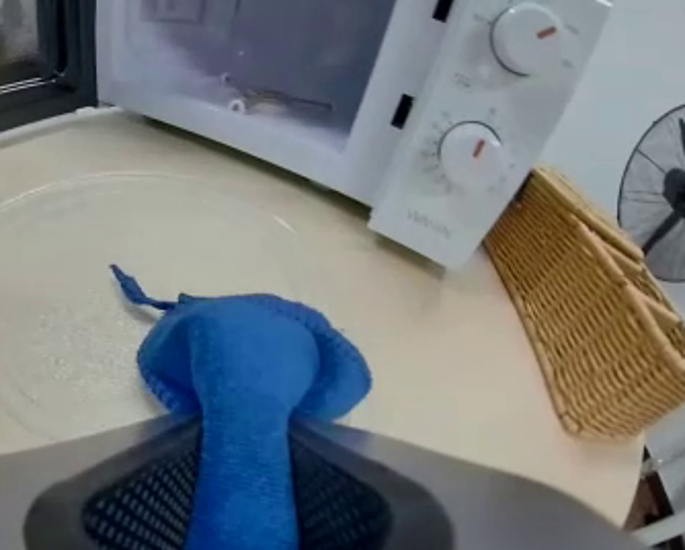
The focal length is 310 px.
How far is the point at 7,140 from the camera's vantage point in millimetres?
173

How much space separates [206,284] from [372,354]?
10.7 centimetres

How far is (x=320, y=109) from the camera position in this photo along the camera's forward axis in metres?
0.39

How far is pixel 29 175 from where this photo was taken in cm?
16.3

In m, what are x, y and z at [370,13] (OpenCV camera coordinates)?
(0.059, -0.343, 0.350)

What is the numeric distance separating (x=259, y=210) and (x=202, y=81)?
0.908 ft

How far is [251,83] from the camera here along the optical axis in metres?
0.40

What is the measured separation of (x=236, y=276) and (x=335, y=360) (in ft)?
0.31

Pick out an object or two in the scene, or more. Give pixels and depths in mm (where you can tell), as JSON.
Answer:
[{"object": "glass turntable plate", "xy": [21, 292]}, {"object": "wicker basket", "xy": [587, 302]}, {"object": "blue cloth", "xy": [249, 395], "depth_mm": 93}]

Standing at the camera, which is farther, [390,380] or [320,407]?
[390,380]

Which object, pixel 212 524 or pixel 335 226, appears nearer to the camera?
pixel 212 524

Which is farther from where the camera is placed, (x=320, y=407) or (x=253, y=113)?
(x=253, y=113)

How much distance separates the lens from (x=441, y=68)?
17.8 centimetres

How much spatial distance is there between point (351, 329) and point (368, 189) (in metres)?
0.13

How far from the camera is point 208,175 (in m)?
0.25

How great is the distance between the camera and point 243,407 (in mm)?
91

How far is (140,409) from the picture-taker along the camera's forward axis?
107 millimetres

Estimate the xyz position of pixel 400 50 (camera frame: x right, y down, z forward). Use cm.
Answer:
(5.0, -15.6, 19.8)
